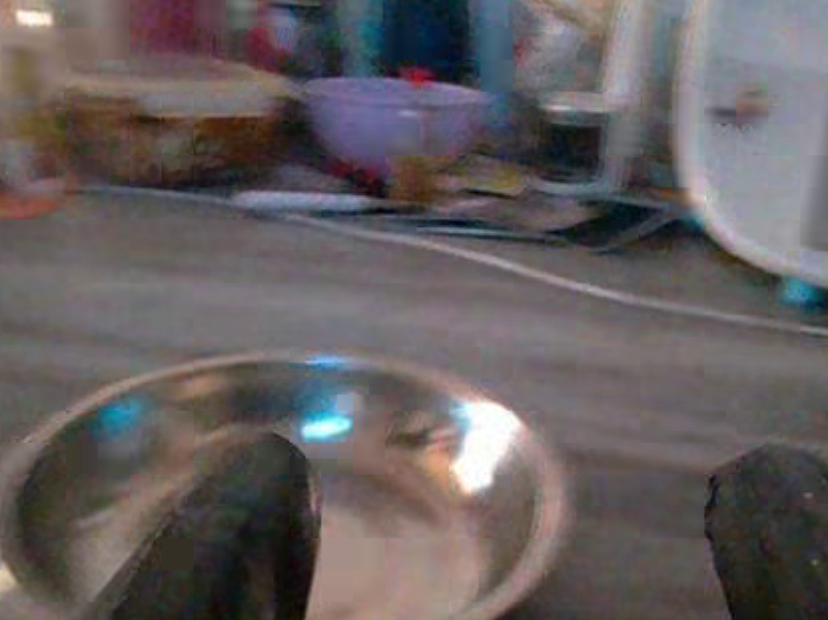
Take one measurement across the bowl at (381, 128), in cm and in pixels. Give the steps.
Real span ≈ 11.7 cm
Opposite edges: (312, 128), (481, 128)
Apparent span = 481 − 312 = 169 px
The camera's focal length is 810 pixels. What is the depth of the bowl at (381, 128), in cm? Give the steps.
Distance = focal length × real span / apparent span = 810 × 11.7 / 169 = 56.1 cm
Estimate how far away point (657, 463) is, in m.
0.256
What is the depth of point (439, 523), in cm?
21.1
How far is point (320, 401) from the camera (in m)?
0.242
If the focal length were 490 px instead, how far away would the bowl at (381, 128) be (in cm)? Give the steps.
Distance = focal length × real span / apparent span = 490 × 11.7 / 169 = 33.9 cm
